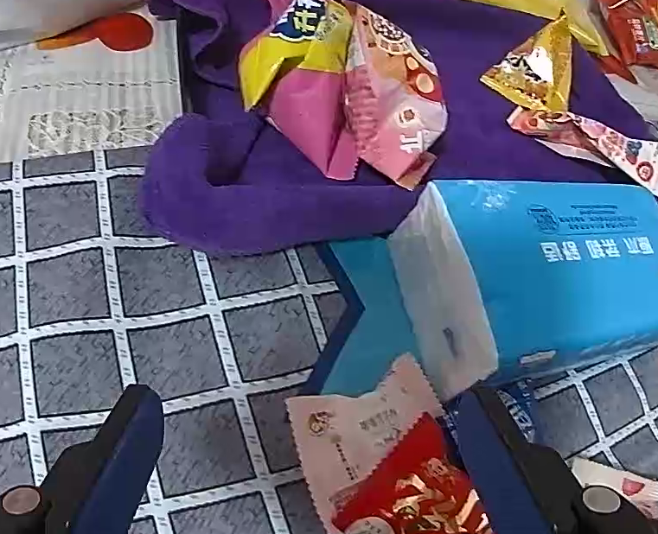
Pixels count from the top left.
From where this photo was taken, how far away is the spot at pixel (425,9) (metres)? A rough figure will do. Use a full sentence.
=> The distance between the lens and the spot at pixel (425,9) is 0.38 metres.
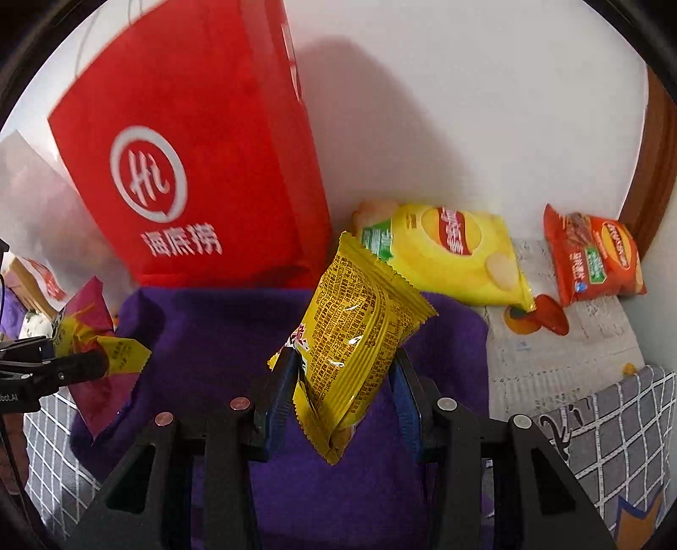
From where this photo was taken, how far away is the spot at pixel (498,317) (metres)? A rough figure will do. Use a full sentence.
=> The distance between the lens and the spot at pixel (498,317) is 0.21 metres.
